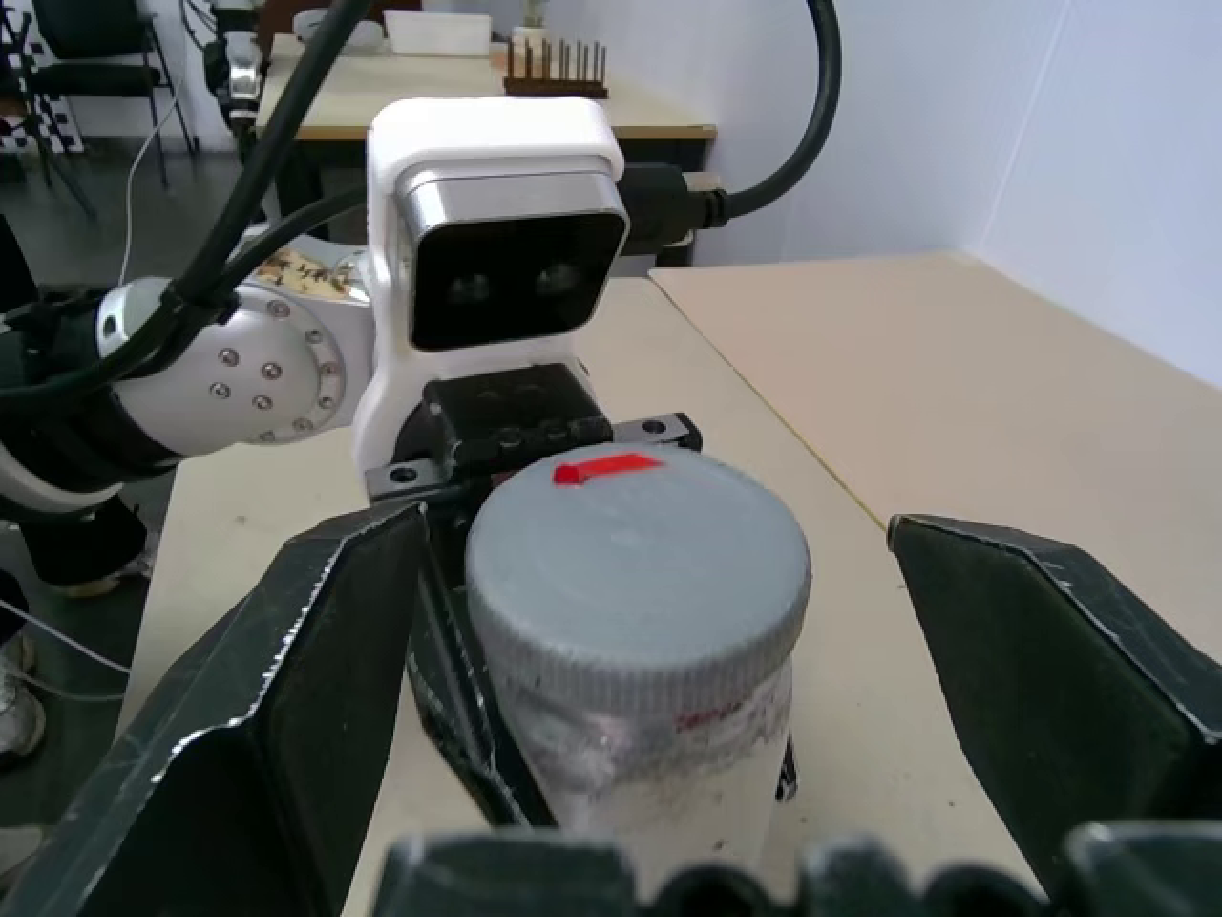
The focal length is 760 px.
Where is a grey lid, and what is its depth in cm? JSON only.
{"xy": [642, 591], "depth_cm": 9.4}
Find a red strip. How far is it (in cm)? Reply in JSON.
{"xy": [569, 476], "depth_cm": 11.5}
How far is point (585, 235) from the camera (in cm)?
13.7
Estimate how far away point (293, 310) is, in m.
0.21
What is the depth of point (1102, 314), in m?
0.67
